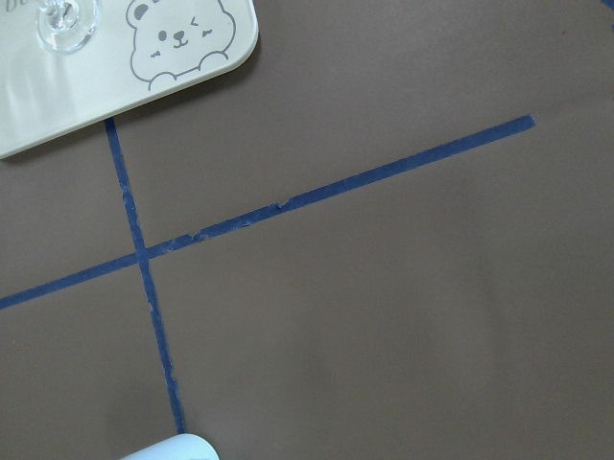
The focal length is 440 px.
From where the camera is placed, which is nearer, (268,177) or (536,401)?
(536,401)

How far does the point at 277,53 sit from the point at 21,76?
10.28 inches

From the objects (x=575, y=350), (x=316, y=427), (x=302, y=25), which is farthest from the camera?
(x=302, y=25)

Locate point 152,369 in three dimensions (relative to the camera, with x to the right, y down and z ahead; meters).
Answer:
(-0.131, 0.118, 0.371)

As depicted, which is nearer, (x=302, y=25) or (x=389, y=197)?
(x=389, y=197)

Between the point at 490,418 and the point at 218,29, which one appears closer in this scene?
the point at 490,418

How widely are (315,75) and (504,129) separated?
149 millimetres

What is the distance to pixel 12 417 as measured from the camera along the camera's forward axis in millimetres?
403

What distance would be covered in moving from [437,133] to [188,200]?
207mm

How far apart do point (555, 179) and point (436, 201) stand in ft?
0.262

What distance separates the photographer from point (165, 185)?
1.248 ft

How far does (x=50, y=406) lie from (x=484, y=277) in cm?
38.4

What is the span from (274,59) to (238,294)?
19.4 cm

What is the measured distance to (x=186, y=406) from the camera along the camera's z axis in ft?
1.184

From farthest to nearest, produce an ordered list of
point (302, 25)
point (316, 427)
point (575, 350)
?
1. point (302, 25)
2. point (316, 427)
3. point (575, 350)

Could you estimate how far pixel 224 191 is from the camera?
0.366 metres

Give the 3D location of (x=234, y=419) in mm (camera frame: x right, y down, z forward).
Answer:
(-58, 151, 350)

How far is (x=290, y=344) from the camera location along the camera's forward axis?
34.3 cm

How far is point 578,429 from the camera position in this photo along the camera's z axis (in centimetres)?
29.0

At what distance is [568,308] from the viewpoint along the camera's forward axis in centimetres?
29.7

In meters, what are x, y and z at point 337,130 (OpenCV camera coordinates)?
(0.023, -0.076, 0.346)

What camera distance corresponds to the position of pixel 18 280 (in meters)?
0.412

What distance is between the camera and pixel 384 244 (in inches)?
13.02
